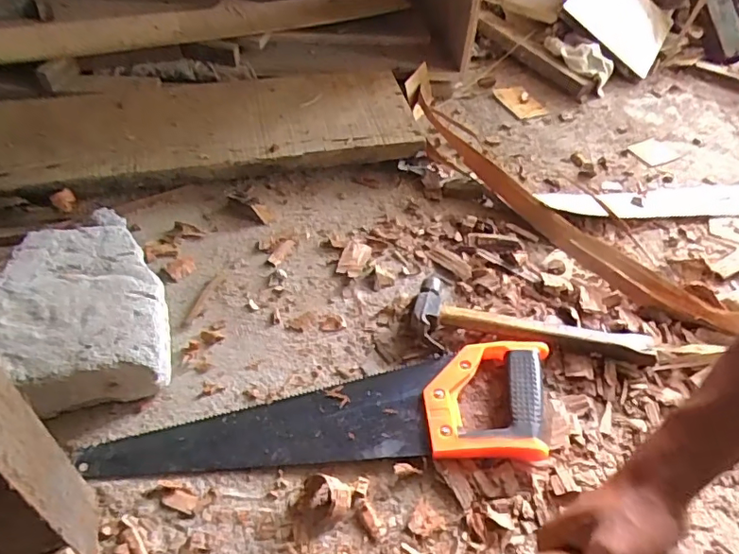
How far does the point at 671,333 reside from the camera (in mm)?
582

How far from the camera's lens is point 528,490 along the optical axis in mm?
458

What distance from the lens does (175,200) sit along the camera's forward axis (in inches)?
26.93

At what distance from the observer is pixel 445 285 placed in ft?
2.054

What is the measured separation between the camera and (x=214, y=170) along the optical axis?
2.258 ft

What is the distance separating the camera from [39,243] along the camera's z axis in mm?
546

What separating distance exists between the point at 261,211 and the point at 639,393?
0.471 metres

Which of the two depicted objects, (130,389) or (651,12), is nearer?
(130,389)

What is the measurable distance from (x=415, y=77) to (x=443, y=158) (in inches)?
7.12

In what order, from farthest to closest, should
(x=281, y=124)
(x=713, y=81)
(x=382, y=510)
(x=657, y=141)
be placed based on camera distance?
(x=713, y=81) > (x=657, y=141) > (x=281, y=124) > (x=382, y=510)

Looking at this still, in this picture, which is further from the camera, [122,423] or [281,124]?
[281,124]

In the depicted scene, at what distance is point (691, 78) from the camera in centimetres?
102.7

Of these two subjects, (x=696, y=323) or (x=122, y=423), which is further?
(x=696, y=323)

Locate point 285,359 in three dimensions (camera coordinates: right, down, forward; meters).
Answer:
(-0.084, 0.083, 0.541)

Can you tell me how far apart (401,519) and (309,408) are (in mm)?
126

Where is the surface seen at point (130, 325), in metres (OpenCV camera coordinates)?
(-0.214, 0.044, 0.482)

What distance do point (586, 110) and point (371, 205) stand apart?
0.471 metres

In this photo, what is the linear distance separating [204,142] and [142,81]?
190 mm

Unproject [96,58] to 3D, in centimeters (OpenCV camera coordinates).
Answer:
(-40.6, -32.6, 80.0)

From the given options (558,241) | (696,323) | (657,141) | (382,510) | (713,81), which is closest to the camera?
(382,510)

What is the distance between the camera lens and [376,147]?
2.387 ft

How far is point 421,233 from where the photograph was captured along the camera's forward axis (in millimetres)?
684

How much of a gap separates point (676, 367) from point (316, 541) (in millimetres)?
396
